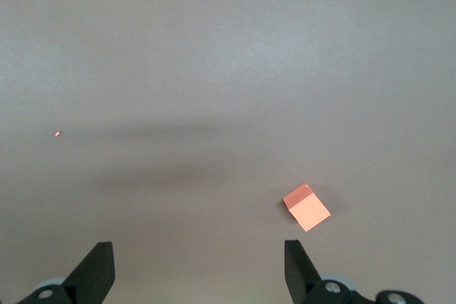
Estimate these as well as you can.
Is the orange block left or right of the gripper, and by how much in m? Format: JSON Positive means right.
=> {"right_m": 0.180}
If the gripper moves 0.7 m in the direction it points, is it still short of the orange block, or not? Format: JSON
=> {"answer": false}
